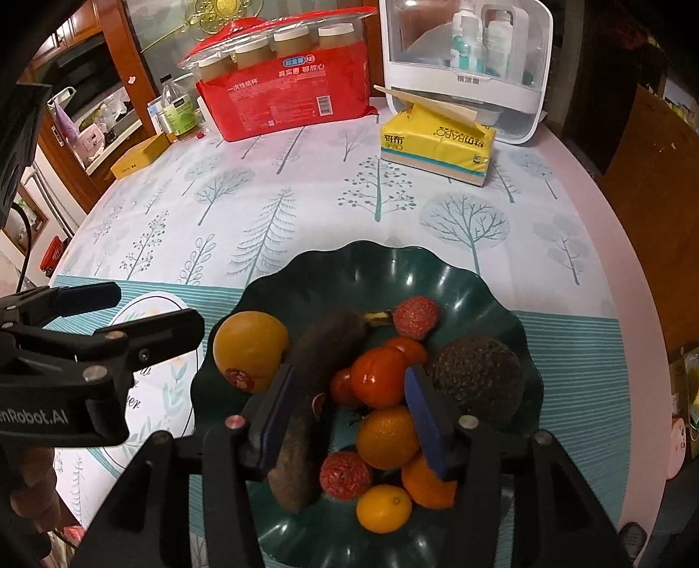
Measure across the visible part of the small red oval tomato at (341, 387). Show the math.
Actual span ≈ 2.3 cm
Edges: (336, 372), (349, 408)
Span in the image = sqrt((349 - 336)^2 + (408 - 372)^2) = 38 px
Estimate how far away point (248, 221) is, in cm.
27.4
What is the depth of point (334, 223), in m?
0.26
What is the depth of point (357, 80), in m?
0.32
